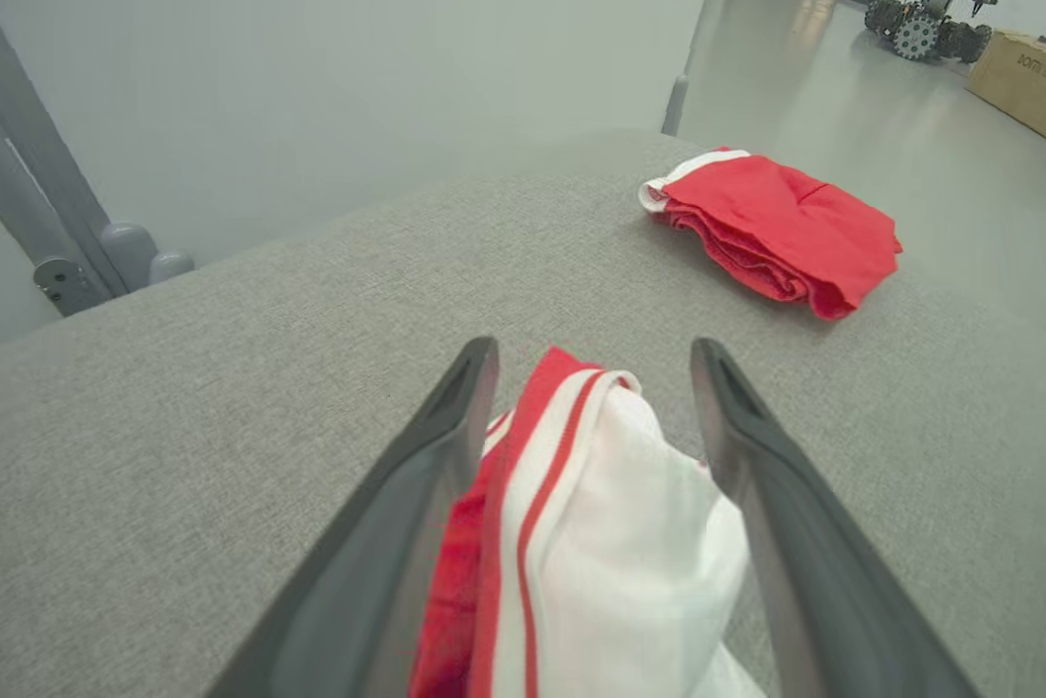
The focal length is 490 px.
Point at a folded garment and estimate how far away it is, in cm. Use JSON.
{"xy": [788, 223], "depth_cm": 30.9}
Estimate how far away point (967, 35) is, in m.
2.403
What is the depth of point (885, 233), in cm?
33.8
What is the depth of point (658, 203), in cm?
31.3
